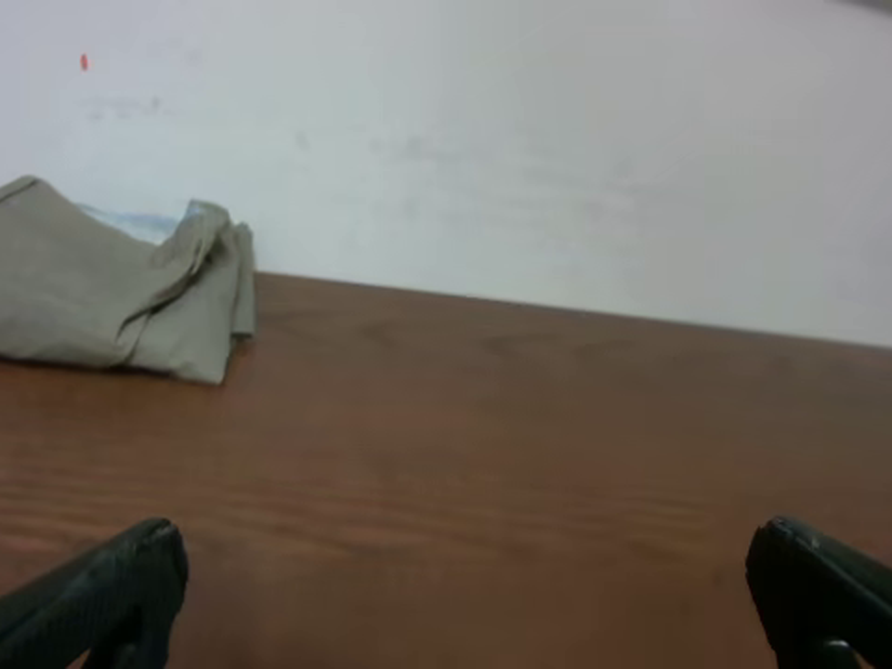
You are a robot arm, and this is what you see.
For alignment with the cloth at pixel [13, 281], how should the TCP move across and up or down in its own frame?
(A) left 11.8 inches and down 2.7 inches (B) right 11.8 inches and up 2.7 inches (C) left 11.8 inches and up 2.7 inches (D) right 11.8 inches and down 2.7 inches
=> A
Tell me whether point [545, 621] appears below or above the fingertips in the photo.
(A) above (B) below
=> B
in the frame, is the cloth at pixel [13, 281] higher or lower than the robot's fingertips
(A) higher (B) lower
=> A
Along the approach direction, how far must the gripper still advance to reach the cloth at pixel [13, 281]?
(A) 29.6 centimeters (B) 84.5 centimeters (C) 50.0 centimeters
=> A
